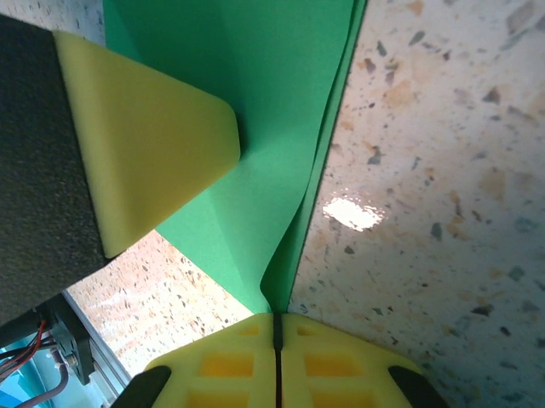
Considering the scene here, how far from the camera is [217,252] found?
0.104 meters

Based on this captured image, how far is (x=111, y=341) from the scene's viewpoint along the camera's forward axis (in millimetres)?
225

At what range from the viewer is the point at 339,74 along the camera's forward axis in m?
0.061

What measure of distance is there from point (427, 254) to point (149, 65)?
9.3cm

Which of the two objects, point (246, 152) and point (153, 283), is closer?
point (246, 152)

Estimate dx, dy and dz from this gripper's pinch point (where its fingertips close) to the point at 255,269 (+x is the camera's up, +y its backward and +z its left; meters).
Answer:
(0.017, -0.001, 0.007)

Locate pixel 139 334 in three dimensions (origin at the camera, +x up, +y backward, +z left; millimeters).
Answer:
(-70, -181, 74)

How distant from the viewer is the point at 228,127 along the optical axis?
7.6cm

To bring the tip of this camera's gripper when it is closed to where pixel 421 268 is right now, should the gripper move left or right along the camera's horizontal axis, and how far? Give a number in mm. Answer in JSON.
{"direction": "right", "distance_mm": 26}

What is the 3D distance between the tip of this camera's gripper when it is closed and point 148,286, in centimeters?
8.4

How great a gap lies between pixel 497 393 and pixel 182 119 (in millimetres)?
76

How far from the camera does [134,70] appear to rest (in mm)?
54

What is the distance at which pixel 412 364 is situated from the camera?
66 millimetres

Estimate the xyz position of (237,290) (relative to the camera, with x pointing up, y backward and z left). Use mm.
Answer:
(-26, -104, 11)

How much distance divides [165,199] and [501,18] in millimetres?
58

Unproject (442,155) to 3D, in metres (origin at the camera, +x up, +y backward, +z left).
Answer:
(0.009, -0.054, -0.028)

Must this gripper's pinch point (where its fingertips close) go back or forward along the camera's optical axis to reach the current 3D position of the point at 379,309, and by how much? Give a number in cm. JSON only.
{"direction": "back", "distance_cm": 2.2}

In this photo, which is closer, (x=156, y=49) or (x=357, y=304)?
(x=357, y=304)

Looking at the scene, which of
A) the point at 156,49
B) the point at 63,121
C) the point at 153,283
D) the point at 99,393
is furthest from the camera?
the point at 99,393

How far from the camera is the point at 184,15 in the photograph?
84 mm

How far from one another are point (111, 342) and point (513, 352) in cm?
23.6

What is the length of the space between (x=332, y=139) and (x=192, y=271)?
7.7 centimetres

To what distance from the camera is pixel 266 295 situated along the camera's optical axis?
9.4 cm

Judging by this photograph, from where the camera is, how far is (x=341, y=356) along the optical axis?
68mm

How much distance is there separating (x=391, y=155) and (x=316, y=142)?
0.052 ft

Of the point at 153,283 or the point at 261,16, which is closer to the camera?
the point at 261,16

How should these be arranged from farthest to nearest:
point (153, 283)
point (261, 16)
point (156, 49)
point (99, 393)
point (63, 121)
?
point (99, 393), point (153, 283), point (156, 49), point (261, 16), point (63, 121)
